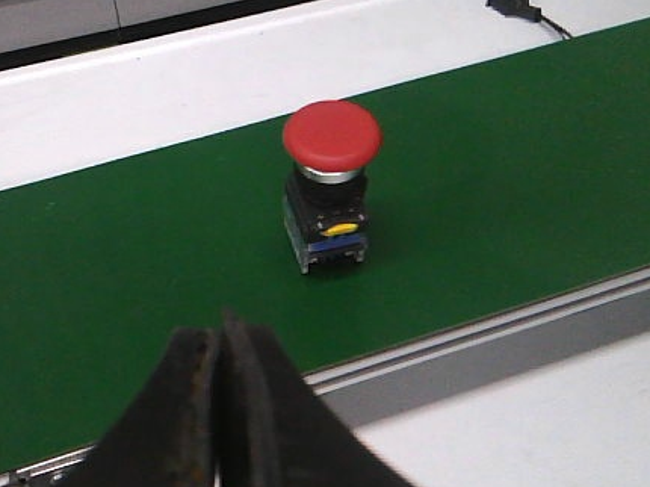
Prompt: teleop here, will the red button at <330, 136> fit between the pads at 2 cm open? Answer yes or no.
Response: no

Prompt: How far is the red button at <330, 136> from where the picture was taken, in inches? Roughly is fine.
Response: It's about 11 in away.

